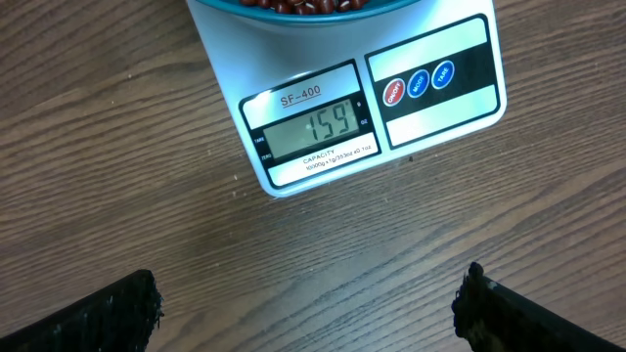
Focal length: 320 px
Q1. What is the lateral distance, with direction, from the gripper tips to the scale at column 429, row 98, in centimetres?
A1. right 6.6

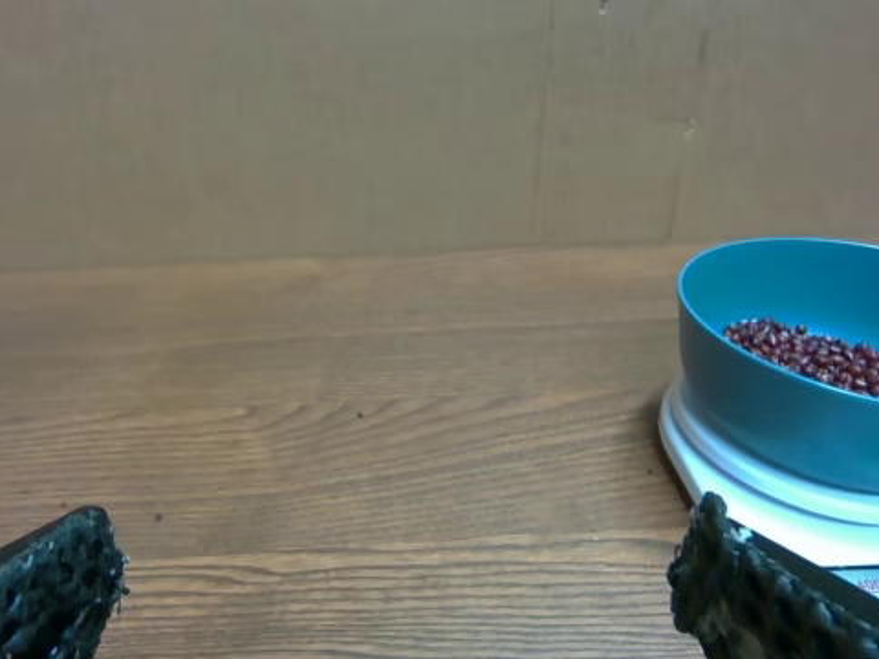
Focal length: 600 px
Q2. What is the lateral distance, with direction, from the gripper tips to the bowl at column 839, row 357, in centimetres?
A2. right 23.8

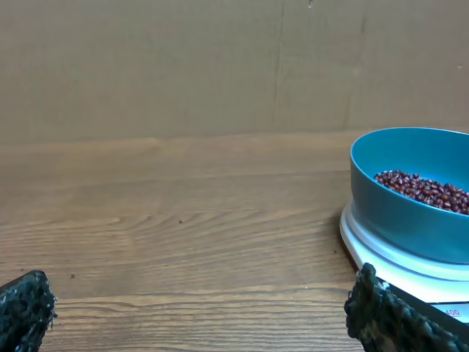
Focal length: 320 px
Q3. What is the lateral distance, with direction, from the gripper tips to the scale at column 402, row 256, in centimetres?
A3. right 17.2

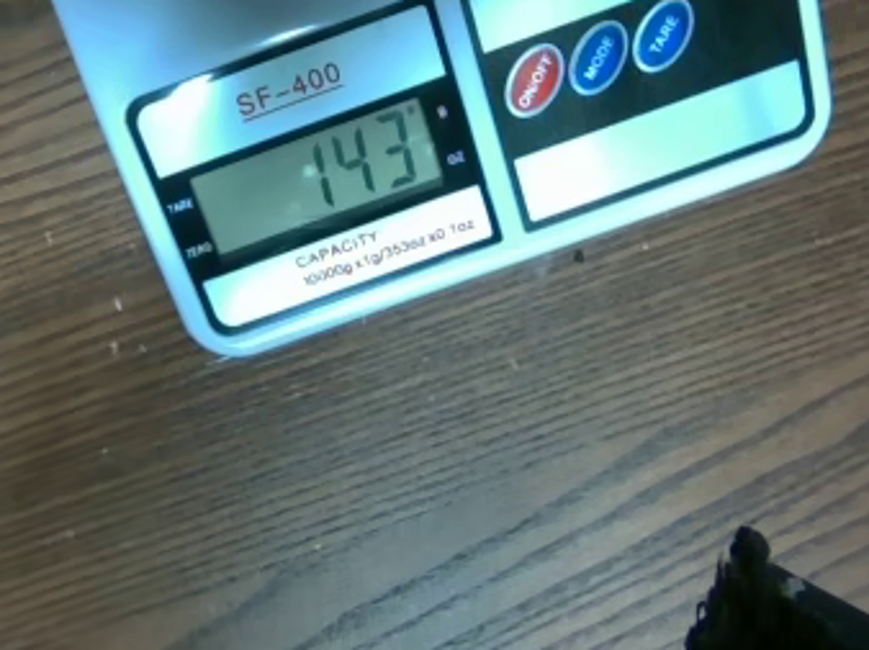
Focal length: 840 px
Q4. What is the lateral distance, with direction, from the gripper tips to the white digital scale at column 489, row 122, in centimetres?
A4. right 3.6

